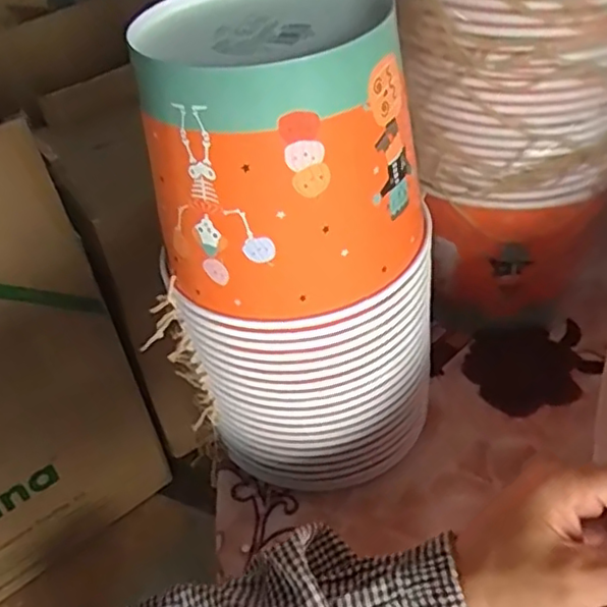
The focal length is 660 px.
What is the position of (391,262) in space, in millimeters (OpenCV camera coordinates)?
(48, -22, 351)

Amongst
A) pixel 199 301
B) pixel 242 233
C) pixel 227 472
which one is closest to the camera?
pixel 242 233

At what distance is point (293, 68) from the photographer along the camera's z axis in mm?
281

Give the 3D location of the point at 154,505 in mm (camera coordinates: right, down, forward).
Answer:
(-307, 416, 1369)

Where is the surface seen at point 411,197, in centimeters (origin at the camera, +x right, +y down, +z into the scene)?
(5.9, -5.8, 35.5)

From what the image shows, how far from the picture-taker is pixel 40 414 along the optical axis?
105.8 centimetres

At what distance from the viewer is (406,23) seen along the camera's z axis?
1.339 ft

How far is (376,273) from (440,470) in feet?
0.55

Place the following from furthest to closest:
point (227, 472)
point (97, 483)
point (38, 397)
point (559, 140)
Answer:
point (97, 483) → point (38, 397) → point (227, 472) → point (559, 140)

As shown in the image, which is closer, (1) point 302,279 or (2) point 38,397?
(1) point 302,279

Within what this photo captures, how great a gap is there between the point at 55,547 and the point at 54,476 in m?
0.17

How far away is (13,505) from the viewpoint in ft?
3.70

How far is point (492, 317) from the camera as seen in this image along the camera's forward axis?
528 mm

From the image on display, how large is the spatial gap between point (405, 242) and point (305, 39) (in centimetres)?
11.7

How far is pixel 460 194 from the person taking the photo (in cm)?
45.3

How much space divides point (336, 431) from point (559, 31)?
0.28 m

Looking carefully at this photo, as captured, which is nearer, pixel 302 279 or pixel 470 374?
pixel 302 279

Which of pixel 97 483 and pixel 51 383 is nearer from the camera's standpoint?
pixel 51 383

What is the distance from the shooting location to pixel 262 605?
1.034 ft

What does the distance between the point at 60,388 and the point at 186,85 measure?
2.873 feet

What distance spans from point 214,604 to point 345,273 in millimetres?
178

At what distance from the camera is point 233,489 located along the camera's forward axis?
17.60 inches

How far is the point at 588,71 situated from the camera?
0.38m
